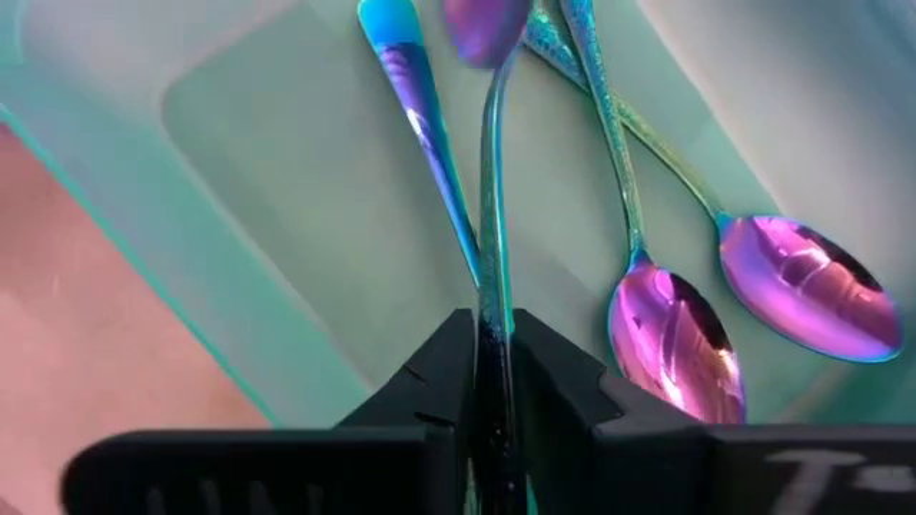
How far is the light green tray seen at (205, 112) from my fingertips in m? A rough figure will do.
0.12
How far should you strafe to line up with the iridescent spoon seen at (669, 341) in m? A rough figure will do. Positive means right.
0.06
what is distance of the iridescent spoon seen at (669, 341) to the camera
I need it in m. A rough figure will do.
0.15
